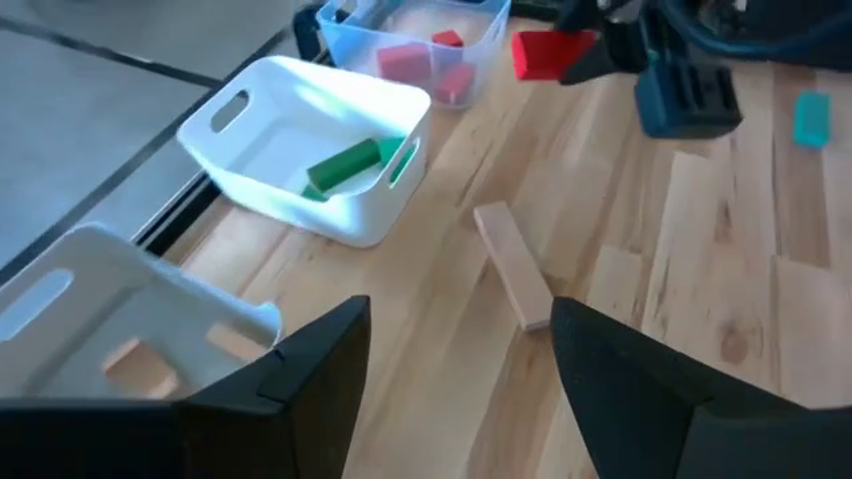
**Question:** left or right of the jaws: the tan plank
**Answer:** right

